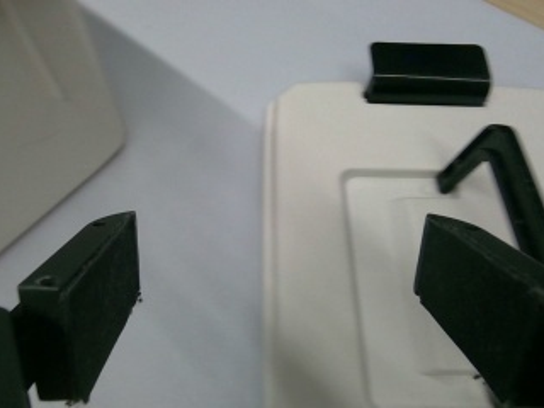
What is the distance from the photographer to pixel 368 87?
214mm

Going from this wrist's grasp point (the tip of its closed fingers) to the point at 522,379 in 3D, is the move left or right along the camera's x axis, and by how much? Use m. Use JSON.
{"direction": "right", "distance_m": 0.045}

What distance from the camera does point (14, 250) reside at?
186 millimetres

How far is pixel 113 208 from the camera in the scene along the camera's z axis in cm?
20.2

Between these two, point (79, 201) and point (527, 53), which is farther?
point (527, 53)

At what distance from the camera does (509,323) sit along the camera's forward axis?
70 millimetres

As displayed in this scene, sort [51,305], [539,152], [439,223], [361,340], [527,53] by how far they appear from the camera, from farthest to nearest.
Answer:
[527,53]
[539,152]
[361,340]
[439,223]
[51,305]

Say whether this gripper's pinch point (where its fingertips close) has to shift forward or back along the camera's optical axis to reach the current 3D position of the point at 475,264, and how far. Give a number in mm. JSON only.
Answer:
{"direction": "back", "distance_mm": 34}

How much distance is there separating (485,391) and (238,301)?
11.2 cm

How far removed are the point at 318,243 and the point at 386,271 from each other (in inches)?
1.34

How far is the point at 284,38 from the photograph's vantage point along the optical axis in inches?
10.54

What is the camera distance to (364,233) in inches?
7.32

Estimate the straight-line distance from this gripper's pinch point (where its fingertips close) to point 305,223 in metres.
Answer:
0.07

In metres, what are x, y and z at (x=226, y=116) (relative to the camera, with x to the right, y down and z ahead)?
(-0.029, -0.056, 0.235)

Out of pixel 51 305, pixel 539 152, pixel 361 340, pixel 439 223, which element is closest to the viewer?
pixel 51 305

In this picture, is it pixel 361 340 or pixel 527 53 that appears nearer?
pixel 361 340

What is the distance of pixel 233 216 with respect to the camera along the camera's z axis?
0.21m

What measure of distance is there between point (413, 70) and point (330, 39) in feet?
0.28

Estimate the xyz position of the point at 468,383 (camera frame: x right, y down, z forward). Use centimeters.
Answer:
(8.1, 7.4, 16.0)

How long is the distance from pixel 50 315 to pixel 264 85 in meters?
0.22

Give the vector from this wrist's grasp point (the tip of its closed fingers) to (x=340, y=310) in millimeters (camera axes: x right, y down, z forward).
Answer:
(31, 41, 54)

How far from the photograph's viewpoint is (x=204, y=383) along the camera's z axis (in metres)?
0.17

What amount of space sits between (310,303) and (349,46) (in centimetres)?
19.4

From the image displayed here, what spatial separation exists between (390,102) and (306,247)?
0.10 meters

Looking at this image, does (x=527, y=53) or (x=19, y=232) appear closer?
(x=19, y=232)

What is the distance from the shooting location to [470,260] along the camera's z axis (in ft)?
0.26

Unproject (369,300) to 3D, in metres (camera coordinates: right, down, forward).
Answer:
(0.044, 0.044, 0.172)
